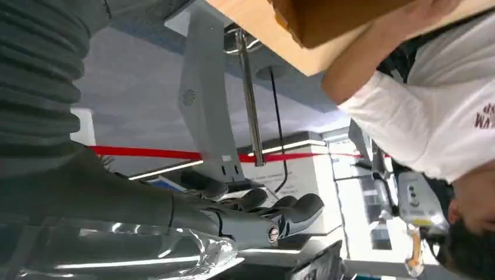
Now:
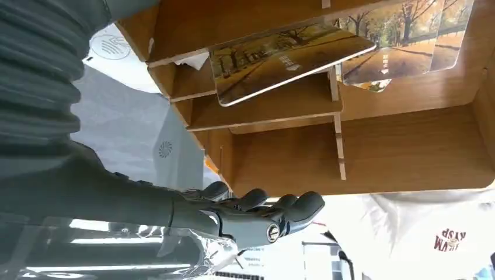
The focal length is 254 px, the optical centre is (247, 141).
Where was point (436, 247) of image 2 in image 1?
[477, 125]
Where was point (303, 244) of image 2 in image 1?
[335, 180]
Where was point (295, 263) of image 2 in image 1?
[330, 198]
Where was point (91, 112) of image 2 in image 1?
[110, 82]
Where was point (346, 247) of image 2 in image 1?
[382, 141]
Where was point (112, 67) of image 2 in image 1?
out of view
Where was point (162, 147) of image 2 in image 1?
[185, 97]
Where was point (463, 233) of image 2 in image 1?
out of view
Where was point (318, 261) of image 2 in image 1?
[352, 193]
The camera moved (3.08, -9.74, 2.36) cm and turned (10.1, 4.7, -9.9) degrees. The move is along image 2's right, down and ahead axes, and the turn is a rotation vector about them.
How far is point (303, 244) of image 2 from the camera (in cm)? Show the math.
Same point in image 1: (335, 180)
Lens distortion: small
With the camera's turn undone = (335, 180) rotated by (-10.1, -4.7, 9.9) degrees = (304, 239)
Parallax in y = 239 - 244 = -5 px, too small to triangulate
Estimated depth ≈ 588.1 cm
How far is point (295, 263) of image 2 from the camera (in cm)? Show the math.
Same point in image 1: (330, 198)
Lens distortion: small
With the camera's turn undone = (330, 198) rotated by (-10.1, -4.7, 9.9) degrees = (297, 258)
Parallax in y = 258 - 263 = -5 px, too small to triangulate
Estimated depth ≈ 537.7 cm
